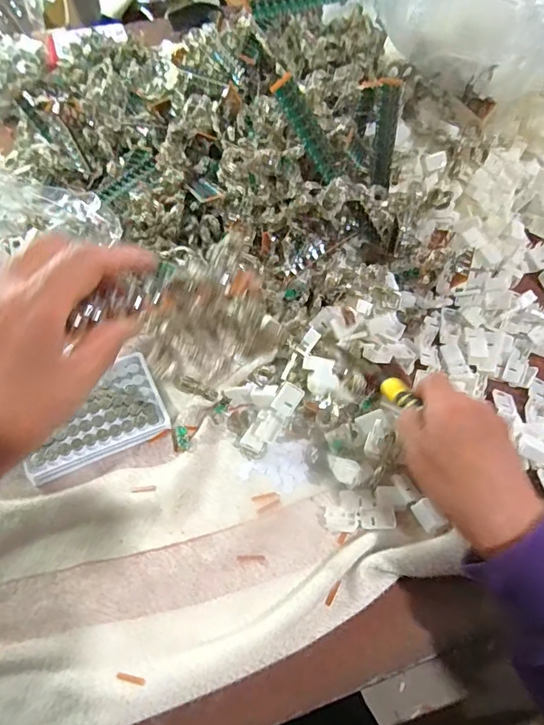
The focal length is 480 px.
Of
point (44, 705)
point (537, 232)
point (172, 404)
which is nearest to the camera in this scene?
point (44, 705)

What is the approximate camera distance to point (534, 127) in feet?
2.175

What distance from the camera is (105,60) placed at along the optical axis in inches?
35.10

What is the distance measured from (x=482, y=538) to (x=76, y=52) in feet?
3.461

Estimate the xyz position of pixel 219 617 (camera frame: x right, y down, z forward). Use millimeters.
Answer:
(-40, 191, 344)

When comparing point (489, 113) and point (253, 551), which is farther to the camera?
point (489, 113)

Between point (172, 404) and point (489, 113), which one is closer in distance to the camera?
point (172, 404)

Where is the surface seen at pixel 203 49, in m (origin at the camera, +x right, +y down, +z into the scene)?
(-0.083, -0.375, 0.626)

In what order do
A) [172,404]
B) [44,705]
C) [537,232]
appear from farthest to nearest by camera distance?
[537,232] → [172,404] → [44,705]

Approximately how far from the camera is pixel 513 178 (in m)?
0.632

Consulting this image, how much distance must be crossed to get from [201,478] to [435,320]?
12.06 inches

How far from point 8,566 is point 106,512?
3.35 inches

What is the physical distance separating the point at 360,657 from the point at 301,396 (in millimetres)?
211

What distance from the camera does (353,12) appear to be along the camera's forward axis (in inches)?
24.16

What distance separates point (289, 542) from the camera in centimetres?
37.9

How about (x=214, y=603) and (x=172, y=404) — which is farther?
(x=172, y=404)

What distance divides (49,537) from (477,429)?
0.344 m

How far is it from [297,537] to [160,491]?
0.399ft

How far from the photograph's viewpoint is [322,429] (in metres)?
0.423

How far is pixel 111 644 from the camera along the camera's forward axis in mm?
336

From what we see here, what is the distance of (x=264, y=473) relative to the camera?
41.8cm

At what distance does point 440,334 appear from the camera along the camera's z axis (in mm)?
521

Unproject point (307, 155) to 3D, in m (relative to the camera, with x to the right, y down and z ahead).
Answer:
(0.035, -0.202, 0.501)
